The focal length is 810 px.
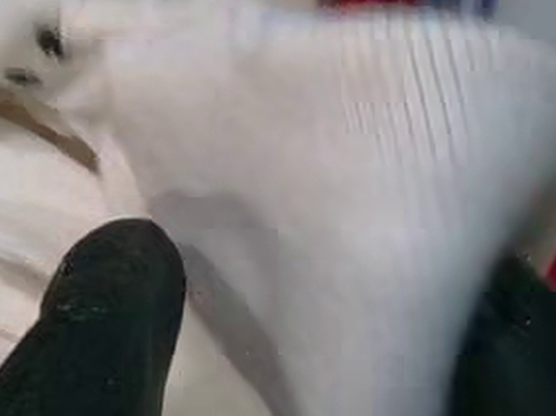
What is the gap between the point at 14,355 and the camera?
0.071m

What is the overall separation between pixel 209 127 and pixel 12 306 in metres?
0.170

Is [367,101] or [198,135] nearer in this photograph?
[367,101]

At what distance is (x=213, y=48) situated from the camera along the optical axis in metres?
0.094

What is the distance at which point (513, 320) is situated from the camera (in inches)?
2.78

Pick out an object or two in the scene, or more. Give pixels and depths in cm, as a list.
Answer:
- white garment [351,176]: 7.6 cm

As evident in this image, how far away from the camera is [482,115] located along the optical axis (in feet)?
0.241

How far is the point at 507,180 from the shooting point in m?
0.075

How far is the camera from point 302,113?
3.20 inches

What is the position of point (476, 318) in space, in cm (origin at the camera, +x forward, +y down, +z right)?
(7.0, 1.0, 1.7)

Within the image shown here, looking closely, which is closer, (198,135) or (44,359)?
(44,359)

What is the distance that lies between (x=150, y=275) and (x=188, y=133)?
2.9cm

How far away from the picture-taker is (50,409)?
0.063 m

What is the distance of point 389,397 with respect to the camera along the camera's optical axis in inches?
2.89

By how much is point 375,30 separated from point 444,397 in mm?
34

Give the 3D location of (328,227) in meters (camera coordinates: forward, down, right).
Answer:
(0.078, 0.002, 0.005)
